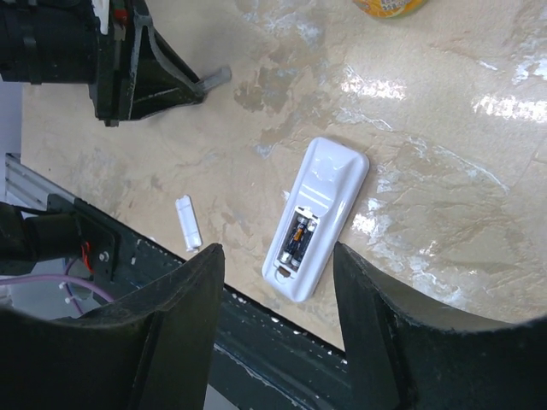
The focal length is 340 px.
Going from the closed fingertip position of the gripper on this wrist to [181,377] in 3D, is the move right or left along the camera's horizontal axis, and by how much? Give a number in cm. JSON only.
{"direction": "left", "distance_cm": 2.4}

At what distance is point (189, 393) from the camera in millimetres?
95

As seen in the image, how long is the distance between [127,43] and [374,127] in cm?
18.2

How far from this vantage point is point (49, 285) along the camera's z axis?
57.3 centimetres

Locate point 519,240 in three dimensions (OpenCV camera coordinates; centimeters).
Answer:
(14.4, 1.8, 20.0)

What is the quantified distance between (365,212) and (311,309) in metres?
0.097

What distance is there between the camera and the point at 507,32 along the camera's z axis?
19.4 centimetres

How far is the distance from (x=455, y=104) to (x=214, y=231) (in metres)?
0.239

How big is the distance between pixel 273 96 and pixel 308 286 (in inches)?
6.40

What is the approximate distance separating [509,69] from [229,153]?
0.741ft

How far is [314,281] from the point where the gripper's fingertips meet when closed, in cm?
12.7

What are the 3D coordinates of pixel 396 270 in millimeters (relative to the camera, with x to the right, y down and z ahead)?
(84, 44, 243)

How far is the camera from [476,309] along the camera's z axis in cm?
21.6

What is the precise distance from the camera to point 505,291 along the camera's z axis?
0.206 m

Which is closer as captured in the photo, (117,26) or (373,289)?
(373,289)

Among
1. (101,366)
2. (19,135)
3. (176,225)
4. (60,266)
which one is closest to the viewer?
(101,366)

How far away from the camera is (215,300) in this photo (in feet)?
0.425

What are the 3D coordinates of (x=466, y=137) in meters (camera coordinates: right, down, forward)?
(0.118, -0.046, 0.211)

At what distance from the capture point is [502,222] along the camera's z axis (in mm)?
204

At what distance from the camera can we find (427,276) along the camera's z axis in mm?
231

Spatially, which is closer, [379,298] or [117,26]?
[379,298]

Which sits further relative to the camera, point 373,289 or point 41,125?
point 41,125

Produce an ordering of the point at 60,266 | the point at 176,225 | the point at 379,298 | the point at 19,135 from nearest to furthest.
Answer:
the point at 379,298 → the point at 176,225 → the point at 60,266 → the point at 19,135

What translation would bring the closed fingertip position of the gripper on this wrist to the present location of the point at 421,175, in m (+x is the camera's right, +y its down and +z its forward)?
(0.098, -0.041, 0.078)

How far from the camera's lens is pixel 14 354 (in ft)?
0.124

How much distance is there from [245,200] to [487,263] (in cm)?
20.0

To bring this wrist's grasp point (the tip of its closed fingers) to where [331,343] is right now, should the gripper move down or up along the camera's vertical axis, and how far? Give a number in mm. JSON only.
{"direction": "down", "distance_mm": 93}
